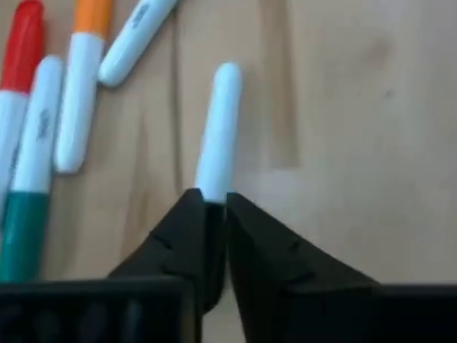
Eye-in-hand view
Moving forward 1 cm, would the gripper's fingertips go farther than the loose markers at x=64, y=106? nope
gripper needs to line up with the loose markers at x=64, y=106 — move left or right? left
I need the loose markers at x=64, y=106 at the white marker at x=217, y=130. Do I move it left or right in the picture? right
